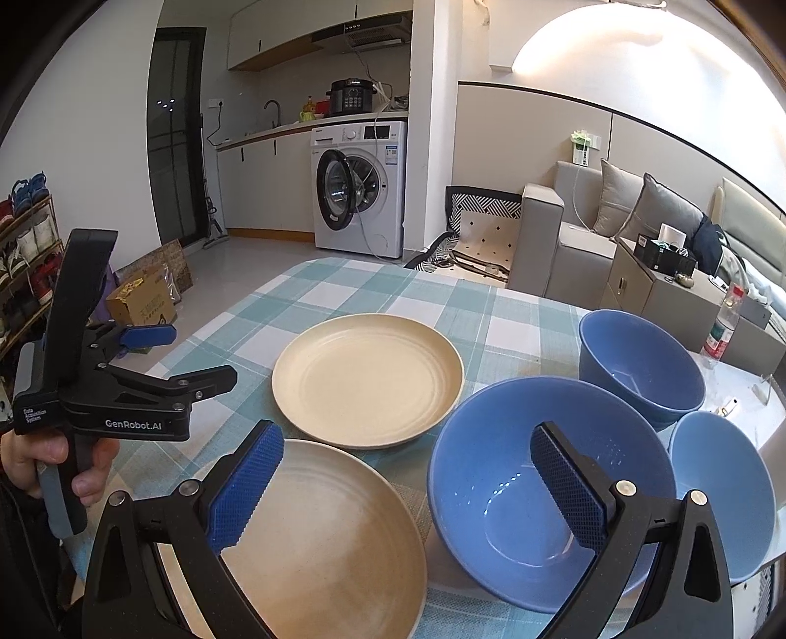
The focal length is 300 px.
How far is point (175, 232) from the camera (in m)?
1.846
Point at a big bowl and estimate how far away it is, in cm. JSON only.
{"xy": [497, 517], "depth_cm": 18.8}
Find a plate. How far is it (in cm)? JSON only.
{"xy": [372, 380], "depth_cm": 32.6}
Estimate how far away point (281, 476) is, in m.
0.214
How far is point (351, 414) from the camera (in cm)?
28.5
